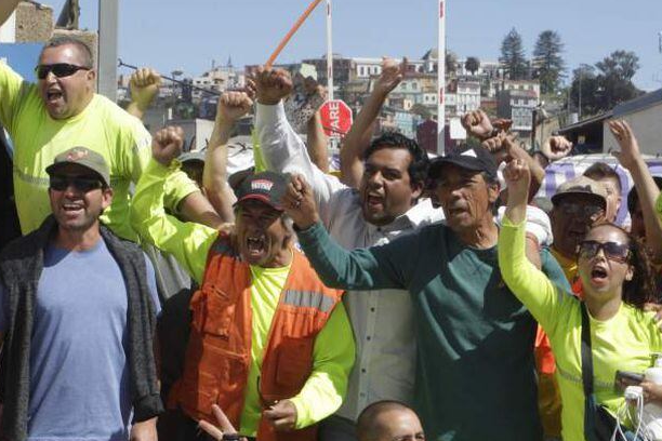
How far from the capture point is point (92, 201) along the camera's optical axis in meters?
4.77

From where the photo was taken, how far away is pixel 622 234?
15.4 ft

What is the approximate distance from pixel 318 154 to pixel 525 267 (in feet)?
7.21

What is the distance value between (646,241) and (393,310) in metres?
1.60

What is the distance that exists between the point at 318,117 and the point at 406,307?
2.14 m

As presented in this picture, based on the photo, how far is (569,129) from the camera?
47.9 meters

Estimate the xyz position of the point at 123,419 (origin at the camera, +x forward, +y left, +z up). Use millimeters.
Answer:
(4792, 812, -782)

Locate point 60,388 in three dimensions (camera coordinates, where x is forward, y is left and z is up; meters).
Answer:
(4.66, 1.03, -0.64)

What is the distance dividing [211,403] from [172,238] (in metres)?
0.76

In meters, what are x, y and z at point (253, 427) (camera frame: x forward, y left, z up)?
(4.98, 0.31, -0.84)

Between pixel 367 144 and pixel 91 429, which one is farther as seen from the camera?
pixel 367 144

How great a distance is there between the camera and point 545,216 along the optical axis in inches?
218

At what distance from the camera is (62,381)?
15.3ft

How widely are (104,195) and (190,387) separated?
88 centimetres

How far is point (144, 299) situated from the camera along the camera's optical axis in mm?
4806

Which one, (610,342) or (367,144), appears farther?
(367,144)

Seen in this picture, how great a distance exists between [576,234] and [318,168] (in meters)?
1.40

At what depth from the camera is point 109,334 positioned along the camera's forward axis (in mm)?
4719

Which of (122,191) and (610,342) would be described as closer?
(610,342)

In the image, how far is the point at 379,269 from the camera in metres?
4.88

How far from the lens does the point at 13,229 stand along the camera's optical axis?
575 centimetres
